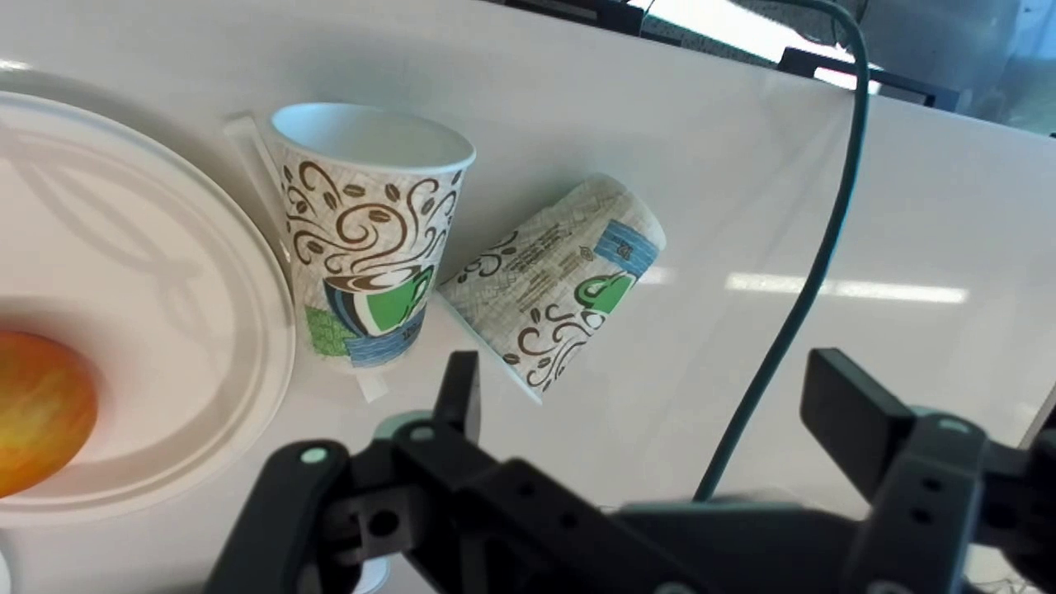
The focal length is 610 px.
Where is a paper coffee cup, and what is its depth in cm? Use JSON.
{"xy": [372, 240], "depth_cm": 25.2}
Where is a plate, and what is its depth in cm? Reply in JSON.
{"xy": [190, 214], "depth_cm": 29.3}
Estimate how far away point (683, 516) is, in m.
0.095
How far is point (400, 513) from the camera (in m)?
0.115
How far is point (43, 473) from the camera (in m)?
0.277
